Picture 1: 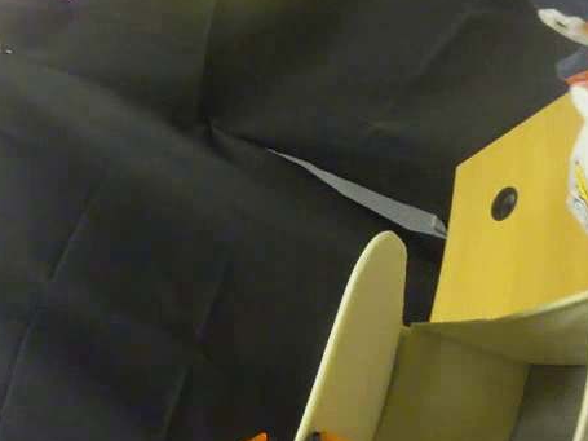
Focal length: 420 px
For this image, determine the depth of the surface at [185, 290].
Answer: About 38.3 inches
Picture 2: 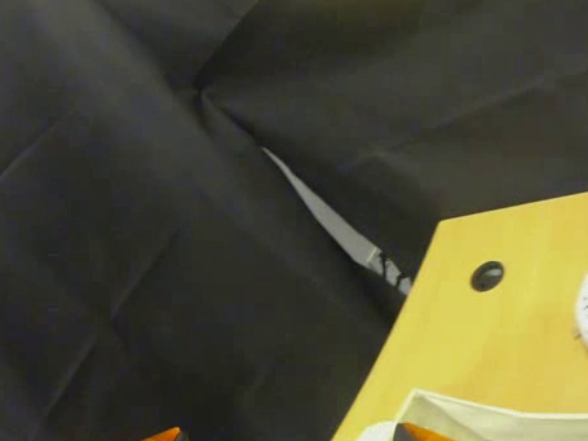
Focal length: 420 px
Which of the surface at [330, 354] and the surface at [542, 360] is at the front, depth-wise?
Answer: The surface at [542, 360]
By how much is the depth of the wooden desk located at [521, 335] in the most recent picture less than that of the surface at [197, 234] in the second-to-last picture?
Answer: 22.6 inches
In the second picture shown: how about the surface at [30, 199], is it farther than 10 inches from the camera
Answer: Yes
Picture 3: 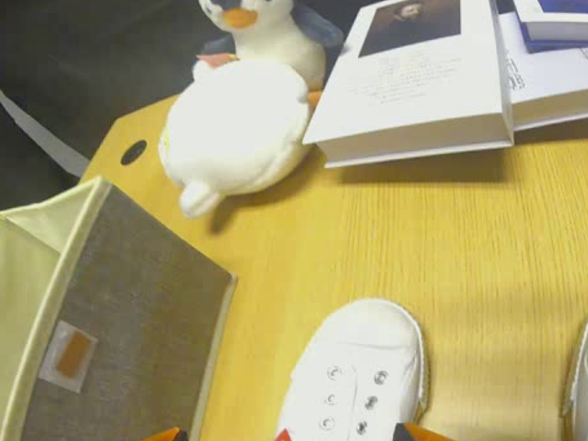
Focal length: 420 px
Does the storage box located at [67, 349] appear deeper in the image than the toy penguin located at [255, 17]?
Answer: No
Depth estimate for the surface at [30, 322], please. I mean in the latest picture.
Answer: About 14.1 inches
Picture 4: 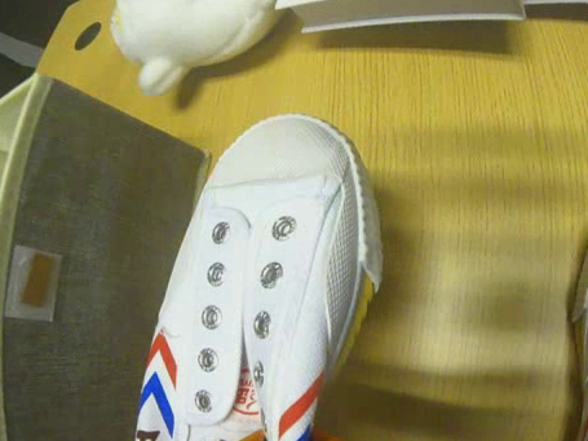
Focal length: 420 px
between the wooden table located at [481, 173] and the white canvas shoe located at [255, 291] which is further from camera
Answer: The wooden table
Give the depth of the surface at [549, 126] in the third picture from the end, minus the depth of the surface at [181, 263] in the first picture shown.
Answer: -18.2 inches
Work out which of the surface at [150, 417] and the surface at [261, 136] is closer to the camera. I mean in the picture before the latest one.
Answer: The surface at [150, 417]
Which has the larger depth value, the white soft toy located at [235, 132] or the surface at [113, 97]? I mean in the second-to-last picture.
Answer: The surface at [113, 97]
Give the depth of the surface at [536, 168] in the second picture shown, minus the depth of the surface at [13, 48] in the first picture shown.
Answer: -18.3 inches
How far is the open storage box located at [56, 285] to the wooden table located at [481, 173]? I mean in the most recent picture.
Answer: About 10.6 inches
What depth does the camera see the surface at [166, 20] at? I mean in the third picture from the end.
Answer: About 33.3 inches
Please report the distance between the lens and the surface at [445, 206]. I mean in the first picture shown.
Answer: About 39.0 inches
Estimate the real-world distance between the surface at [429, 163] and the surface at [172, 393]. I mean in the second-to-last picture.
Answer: About 12.2 inches
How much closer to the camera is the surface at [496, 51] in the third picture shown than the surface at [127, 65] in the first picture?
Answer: 26.8 inches
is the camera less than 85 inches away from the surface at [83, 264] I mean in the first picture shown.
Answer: Yes
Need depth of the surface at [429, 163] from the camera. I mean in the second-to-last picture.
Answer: About 14.5 inches
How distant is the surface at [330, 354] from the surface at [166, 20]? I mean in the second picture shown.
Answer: About 38.9 inches
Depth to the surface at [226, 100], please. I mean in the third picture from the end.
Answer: About 38.2 inches
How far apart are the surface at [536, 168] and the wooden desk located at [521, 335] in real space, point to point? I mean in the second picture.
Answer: About 12.6 inches
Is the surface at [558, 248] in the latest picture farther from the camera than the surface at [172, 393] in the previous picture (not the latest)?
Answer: No
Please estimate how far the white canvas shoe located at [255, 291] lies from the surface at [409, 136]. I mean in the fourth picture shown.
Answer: About 7.8 inches
